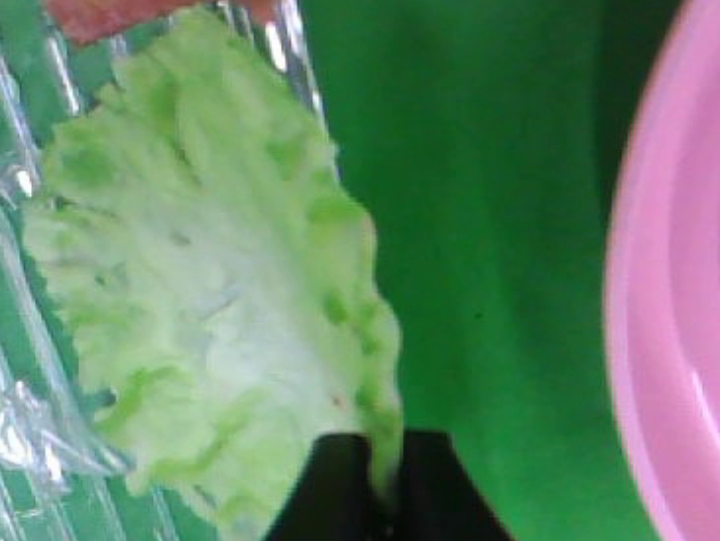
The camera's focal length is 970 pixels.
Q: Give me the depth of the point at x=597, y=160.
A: It's 16.9 cm away.
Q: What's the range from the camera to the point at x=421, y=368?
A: 18.8 cm.
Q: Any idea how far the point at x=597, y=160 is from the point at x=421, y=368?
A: 5.2 cm or so.
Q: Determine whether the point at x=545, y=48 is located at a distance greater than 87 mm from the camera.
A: yes
